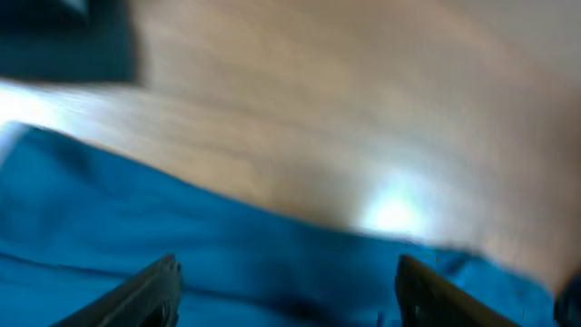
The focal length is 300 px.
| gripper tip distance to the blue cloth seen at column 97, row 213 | 22.8 cm. |
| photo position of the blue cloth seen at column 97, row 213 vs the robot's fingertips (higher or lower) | Higher. |
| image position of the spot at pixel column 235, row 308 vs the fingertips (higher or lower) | Lower. |
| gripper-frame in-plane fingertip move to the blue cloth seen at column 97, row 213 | Left by 16.6 cm, then down by 7.7 cm. |
